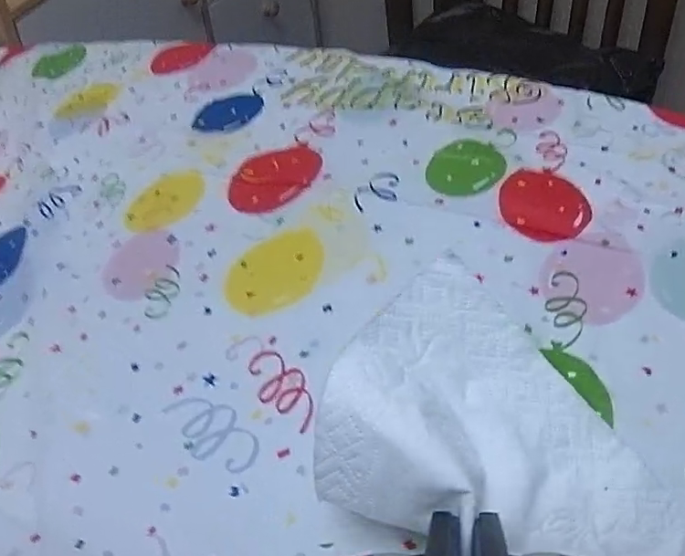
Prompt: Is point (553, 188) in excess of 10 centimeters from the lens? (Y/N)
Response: Y

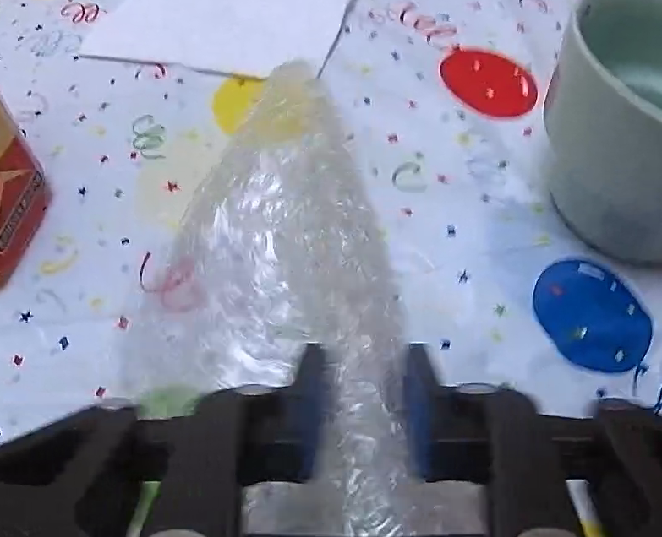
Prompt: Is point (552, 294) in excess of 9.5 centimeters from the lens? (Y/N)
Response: Y

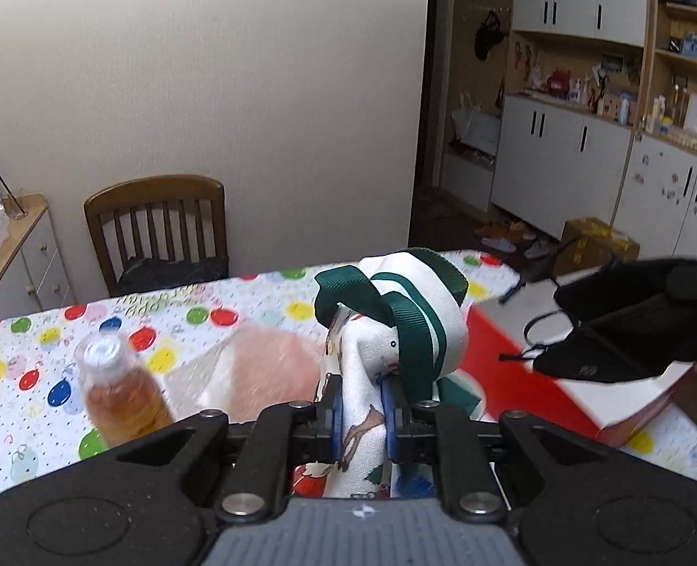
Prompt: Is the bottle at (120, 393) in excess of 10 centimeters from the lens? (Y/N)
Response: Y

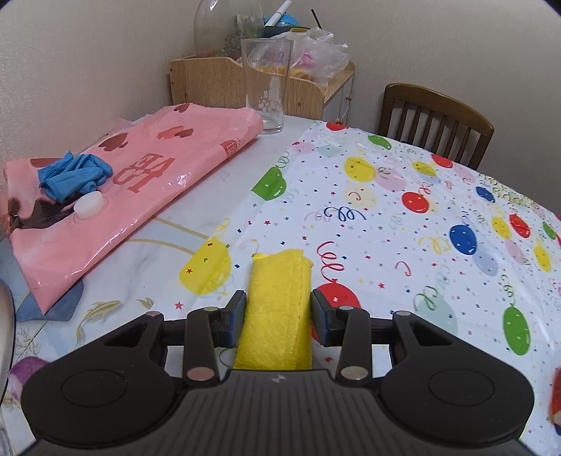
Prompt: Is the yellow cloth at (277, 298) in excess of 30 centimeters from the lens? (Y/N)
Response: N

